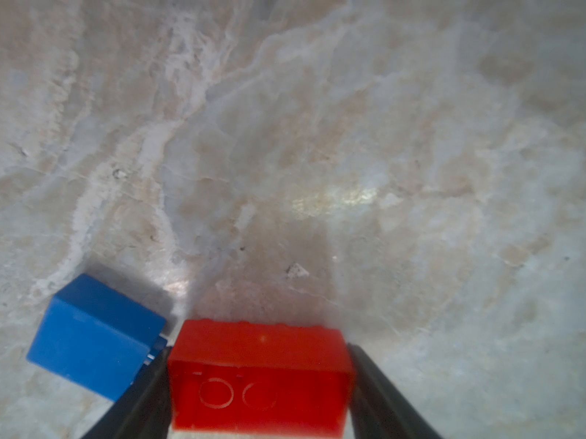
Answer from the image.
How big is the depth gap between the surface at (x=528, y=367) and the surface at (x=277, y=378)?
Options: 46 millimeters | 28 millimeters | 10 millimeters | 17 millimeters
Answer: 46 millimeters
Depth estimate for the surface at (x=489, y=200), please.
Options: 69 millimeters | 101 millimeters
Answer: 101 millimeters
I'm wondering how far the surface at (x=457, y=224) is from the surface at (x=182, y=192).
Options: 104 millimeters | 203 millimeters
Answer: 104 millimeters
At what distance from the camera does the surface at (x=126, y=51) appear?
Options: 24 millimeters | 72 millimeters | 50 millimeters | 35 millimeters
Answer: 72 millimeters
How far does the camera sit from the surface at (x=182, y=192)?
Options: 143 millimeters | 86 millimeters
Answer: 86 millimeters
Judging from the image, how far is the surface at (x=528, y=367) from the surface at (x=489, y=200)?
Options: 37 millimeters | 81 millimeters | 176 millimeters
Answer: 81 millimeters
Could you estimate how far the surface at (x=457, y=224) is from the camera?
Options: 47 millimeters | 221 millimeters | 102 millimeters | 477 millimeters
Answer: 102 millimeters
